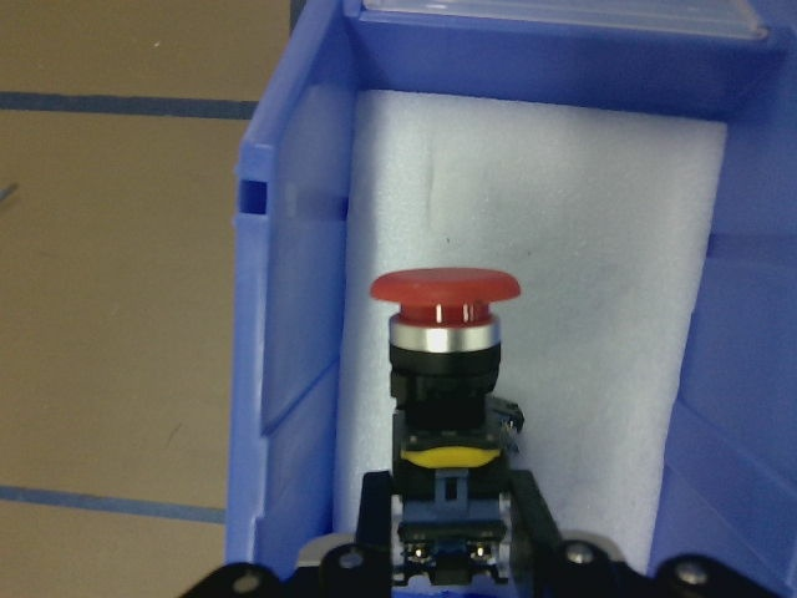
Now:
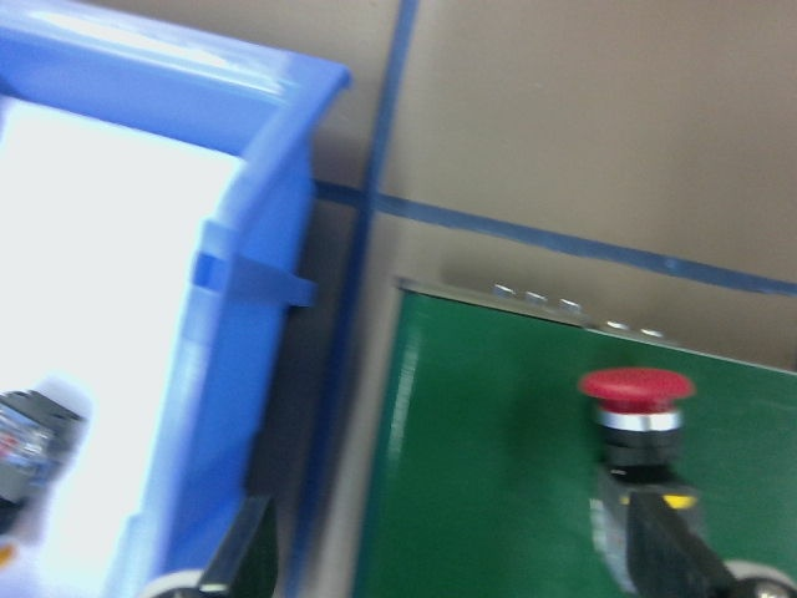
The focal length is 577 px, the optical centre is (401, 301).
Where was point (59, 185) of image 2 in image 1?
[449, 174]
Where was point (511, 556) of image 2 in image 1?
out of view
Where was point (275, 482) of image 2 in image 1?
hidden
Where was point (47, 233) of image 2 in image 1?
[447, 227]
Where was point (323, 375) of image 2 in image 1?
hidden
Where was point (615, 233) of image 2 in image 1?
out of view
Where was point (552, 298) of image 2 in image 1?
out of view
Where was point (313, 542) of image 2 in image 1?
hidden
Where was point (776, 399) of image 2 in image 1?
out of view
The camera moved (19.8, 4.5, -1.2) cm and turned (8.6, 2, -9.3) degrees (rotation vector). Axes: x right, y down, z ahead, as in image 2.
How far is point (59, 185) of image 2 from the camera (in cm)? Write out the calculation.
Match in image 1: (449, 174)
Lens distortion: small
Without the rotation = (449, 174) rotated by (-8.6, -2, 9.3) degrees = (441, 270)
Shift in x = 441 - 59 = 382 px
Pixels from centre = 441 - 401 = 40 px
Depth = (focal length · move right - pixels from centre · move ahead) / shift = (577 · 19.8 - 40 · (-1.2)) / 382 = (11424.6 - (-48)) / 382 = 11472.6 / 382 = 30.0 cm
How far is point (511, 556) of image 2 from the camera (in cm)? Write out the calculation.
Match in image 1: out of view, so can't triangulate
Depth ≈ 24.2 cm
